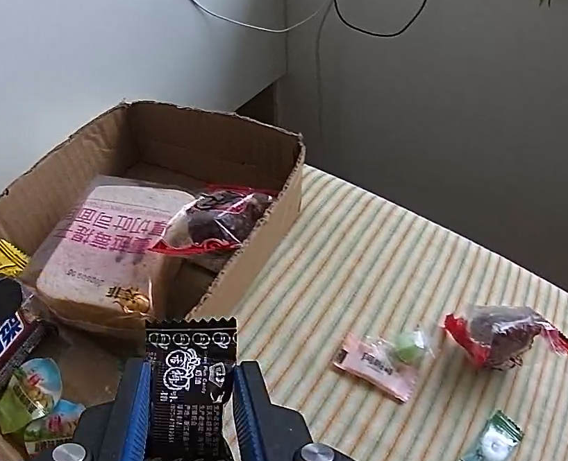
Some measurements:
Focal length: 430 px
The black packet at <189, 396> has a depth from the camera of 11 centimeters.
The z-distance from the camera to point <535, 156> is 58 centimeters.
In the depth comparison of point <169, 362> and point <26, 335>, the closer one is point <169, 362>.
